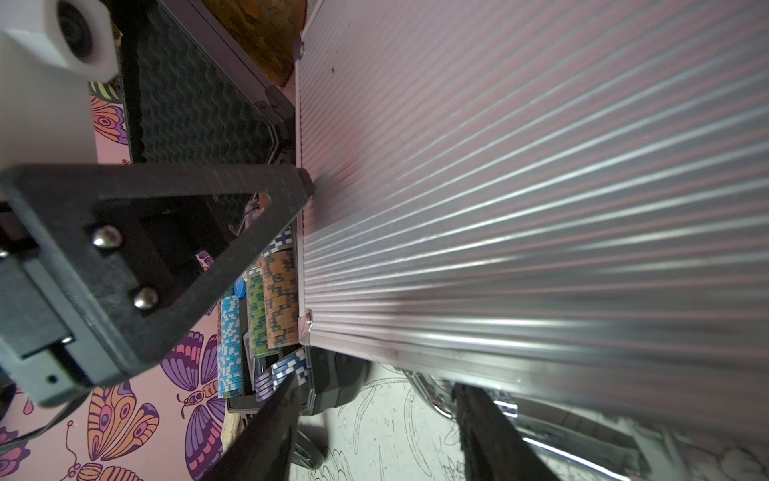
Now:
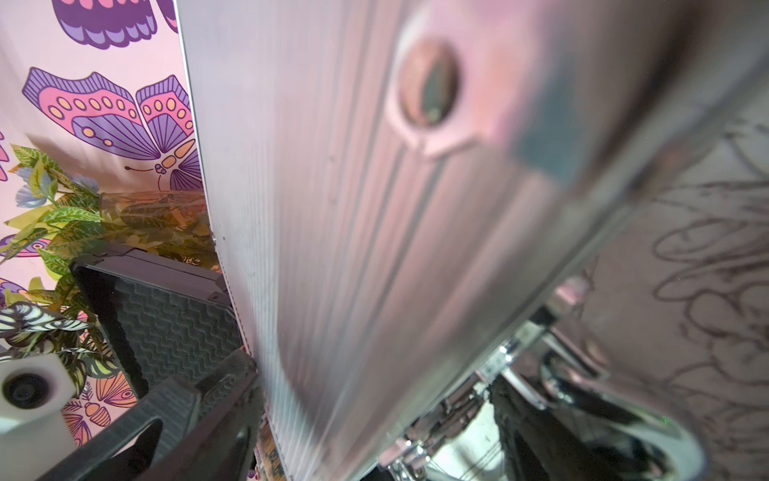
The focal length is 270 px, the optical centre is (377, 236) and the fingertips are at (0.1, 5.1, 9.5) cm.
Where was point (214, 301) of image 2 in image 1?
[259, 109]
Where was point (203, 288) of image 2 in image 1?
[250, 86]
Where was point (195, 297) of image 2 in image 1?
[238, 89]
